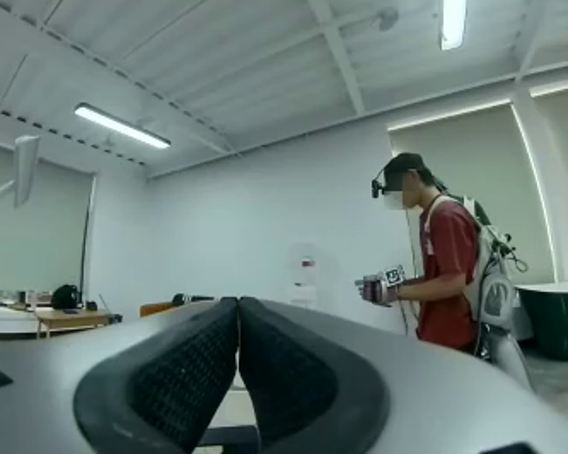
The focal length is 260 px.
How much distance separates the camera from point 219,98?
2.522 metres

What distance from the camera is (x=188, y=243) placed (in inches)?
151.62

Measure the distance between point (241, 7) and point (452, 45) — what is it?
168.8 cm

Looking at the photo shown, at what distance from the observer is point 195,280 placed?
3744 mm

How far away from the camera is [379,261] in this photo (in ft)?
9.238

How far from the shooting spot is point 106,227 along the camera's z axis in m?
3.662

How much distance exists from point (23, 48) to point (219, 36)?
1698mm

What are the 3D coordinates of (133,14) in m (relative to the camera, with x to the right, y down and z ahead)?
(-1.065, -1.524, 1.256)

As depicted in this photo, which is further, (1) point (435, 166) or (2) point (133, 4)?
(1) point (435, 166)

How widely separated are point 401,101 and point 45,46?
3.595m

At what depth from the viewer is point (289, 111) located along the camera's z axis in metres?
2.972

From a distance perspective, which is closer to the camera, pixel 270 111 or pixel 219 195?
pixel 270 111

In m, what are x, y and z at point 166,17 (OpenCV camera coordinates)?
(-0.839, -1.531, 1.367)

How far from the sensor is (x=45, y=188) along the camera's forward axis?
280.8 cm

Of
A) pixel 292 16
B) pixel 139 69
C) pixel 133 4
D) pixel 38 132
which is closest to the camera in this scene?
pixel 133 4

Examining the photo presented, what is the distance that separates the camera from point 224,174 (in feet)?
12.204

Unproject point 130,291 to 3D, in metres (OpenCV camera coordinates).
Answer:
(-2.597, 1.215, 4.022)

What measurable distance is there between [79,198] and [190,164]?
194.5 centimetres

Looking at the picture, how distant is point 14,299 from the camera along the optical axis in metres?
2.446

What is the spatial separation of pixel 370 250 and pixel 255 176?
1.778 metres

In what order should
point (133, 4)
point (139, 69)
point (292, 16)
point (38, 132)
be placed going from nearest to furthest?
point (133, 4), point (292, 16), point (139, 69), point (38, 132)

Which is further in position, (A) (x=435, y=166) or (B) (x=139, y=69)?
(A) (x=435, y=166)

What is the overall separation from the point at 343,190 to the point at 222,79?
6.071ft
